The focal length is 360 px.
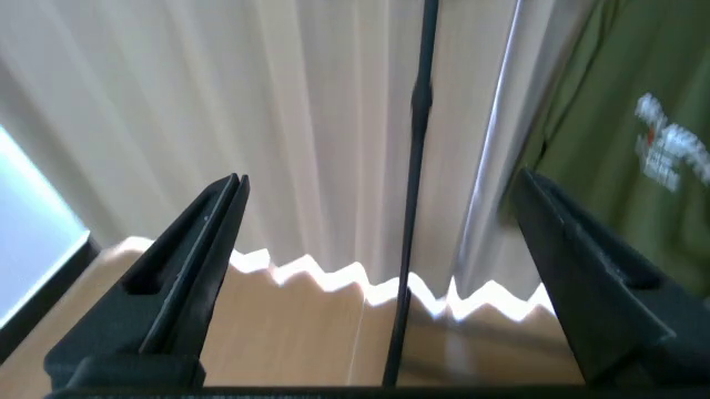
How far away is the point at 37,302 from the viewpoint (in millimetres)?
1152
